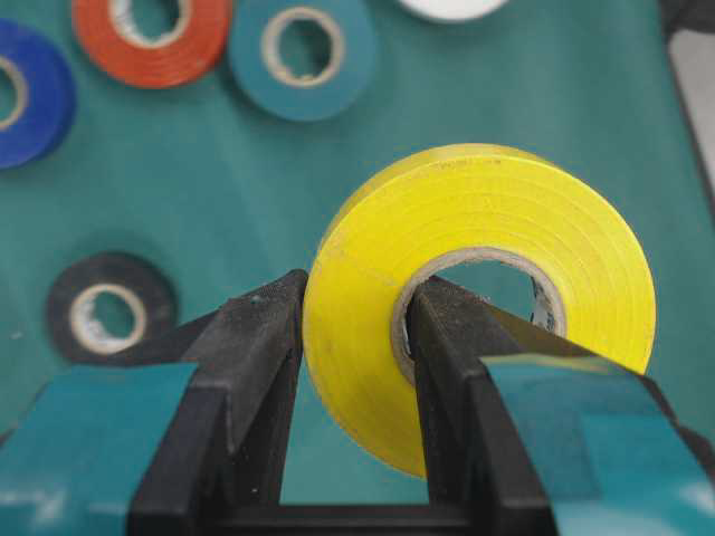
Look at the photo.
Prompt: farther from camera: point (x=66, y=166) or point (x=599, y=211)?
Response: point (x=66, y=166)

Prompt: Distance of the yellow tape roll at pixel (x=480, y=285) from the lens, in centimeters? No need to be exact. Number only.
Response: 39

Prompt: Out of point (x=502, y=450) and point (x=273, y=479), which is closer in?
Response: point (x=502, y=450)

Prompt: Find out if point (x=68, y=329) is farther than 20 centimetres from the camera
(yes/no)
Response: yes

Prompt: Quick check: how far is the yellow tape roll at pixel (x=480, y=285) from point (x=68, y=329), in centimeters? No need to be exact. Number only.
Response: 22

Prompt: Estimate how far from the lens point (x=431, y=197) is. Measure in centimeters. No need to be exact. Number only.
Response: 13

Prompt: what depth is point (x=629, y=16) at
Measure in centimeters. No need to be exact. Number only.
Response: 36

